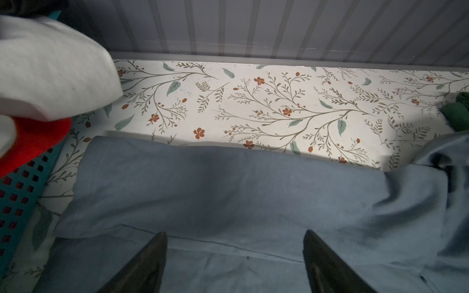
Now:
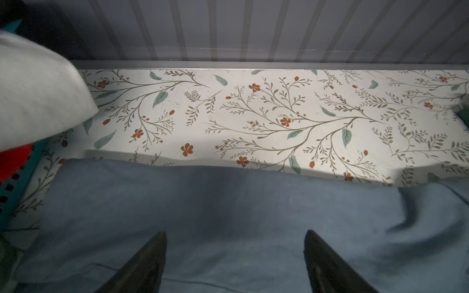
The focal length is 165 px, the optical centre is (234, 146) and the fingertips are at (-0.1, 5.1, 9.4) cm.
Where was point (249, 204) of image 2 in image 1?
[255, 179]
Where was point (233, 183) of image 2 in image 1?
[242, 161]
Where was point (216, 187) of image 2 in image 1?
[227, 165]
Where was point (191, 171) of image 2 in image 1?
[205, 150]
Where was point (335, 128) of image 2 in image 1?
[332, 119]
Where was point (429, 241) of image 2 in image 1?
[409, 210]
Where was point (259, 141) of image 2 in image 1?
[263, 127]
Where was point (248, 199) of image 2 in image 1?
[255, 175]
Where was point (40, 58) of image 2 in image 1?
[83, 43]
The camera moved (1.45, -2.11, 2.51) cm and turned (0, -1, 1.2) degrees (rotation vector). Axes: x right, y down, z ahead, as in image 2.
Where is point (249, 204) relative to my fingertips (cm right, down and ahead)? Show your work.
In image 1: (255, 179)
Lens distortion: small
Corrected for the turn = (255, 179) rotated by (0, 1, -1.2) degrees = (259, 179)
Disparity in y = 179 - 204 = -25 px
Pixels from centre = 179 - 146 = 33 px
Depth = (focal length * move down - pixels from centre * move ahead) / disparity = (165 * (-2.11) - 33 * 2.51) / (-25) = (-348.15 - 82.83) / (-25) = -430.98 / (-25) = 17.2 cm
Right of the camera: about 1.5 cm
Down from the camera: about 5.6 cm
Offset = (right, down, depth) - fingertips = (1.5, 5.6, 17.2) - (-0.1, 5.1, 9.4) = (1.6, 0.5, 7.8) cm
If I closed now, would that point be between the fingertips? no
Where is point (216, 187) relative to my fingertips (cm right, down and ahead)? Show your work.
In image 1: (227, 165)
Lens distortion: small
Corrected for the turn = (227, 165) rotated by (0, 1, -1.2) degrees = (230, 165)
Disparity in y = 165 - 187 = -22 px
Pixels from centre = 165 - 146 = 19 px
Depth = (focal length * move down - pixels from centre * move ahead) / disparity = (165 * (-2.11) - 19 * 2.51) / (-22) = (-348.15 - 47.69) / (-22) = -395.84 / (-22) = 18.0 cm
Right of the camera: about -1.9 cm
Down from the camera: about 4.2 cm
Offset = (right, down, depth) - fingertips = (-1.9, 4.2, 18.0) - (-0.1, 5.1, 9.4) = (-1.8, -0.9, 8.6) cm
If I closed now, would that point be between the fingertips? no
